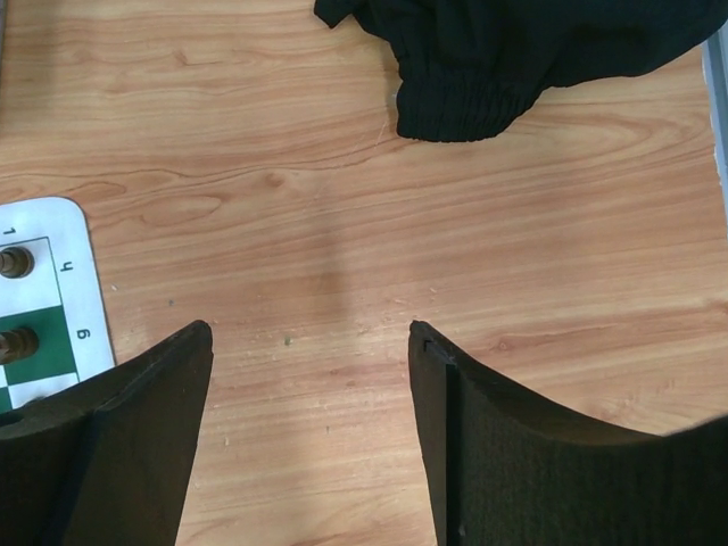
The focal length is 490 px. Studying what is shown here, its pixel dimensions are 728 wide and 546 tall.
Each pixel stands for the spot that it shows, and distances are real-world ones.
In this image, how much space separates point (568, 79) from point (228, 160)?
0.574 ft

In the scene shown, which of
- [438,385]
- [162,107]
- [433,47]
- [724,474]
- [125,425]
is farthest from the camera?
[162,107]

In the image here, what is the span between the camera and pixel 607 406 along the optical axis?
0.969 feet

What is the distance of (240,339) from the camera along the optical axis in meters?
0.265

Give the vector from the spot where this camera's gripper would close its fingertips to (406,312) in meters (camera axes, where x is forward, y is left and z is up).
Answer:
(0.130, -0.040, -0.003)

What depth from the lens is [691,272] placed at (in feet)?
0.991

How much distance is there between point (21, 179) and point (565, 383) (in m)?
0.325

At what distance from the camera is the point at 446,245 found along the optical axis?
0.281 metres

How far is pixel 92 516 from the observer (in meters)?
0.069

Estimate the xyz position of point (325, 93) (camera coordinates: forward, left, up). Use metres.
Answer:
(0.271, 0.022, 0.100)

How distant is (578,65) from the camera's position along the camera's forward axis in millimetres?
222

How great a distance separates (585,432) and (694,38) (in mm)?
221

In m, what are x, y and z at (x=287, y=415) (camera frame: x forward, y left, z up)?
(0.269, 0.043, -0.079)

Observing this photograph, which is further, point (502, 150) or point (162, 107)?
point (502, 150)

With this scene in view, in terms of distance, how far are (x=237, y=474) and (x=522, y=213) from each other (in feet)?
0.716

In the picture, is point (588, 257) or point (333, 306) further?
point (588, 257)

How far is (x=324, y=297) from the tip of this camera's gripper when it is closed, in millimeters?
123

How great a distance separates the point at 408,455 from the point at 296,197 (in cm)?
15.8

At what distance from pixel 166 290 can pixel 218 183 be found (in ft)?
0.213

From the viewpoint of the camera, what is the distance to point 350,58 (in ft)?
0.894

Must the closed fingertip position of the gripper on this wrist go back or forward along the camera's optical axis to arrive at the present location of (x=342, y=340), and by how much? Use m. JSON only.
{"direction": "forward", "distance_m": 0.125}

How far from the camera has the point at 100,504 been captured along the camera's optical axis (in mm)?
72

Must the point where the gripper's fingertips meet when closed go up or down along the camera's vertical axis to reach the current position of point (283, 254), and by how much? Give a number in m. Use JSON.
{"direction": "up", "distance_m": 0.029}

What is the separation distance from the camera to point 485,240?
28.4 centimetres

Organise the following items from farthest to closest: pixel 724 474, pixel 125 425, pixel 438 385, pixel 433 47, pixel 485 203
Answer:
pixel 485 203, pixel 433 47, pixel 438 385, pixel 125 425, pixel 724 474

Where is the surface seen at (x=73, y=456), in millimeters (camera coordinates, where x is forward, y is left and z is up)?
(64, 40, -25)
